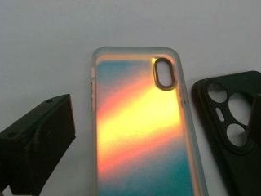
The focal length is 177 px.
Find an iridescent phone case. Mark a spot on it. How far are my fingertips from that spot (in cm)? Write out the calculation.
Where the fingertips would meet: at (157, 108), depth ~ 11.2 cm
Iridescent phone case: at (144, 126), depth ~ 13.5 cm
Ahead = object depth - fingertip depth = 13.5 - 11.2 = 2.3 cm
Right of the fingertips ~ -0.8 cm
Down from the fingertips ~ 1.5 cm
Straight-line distance = sqrt(ahead**2 + right**2 + down**2) = sqrt(2.3**2 + (-0.8)**2 + 1.5**2) = 2.9 cm
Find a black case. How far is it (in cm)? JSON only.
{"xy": [233, 120], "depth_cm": 13.7}
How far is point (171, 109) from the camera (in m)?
0.14
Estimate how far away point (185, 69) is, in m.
0.16
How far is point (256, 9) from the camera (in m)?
0.22
